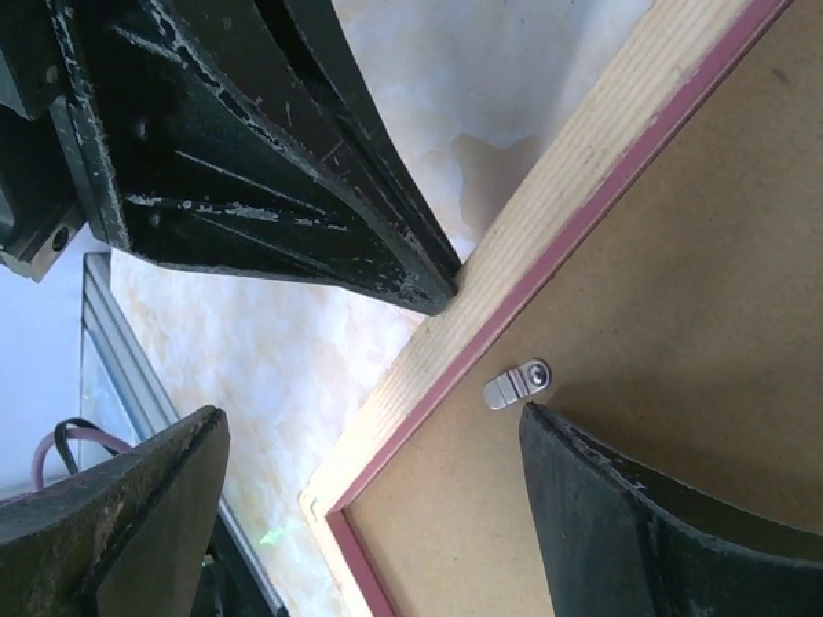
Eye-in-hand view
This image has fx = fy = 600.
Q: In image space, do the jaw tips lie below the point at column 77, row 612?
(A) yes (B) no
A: (B)
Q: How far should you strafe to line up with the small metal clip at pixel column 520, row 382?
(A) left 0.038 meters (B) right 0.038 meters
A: (B)
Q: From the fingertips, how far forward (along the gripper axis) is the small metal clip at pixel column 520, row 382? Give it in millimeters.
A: 10 millimeters
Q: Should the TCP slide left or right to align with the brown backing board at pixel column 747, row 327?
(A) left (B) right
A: (B)
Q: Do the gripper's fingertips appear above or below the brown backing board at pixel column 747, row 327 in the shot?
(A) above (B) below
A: (B)
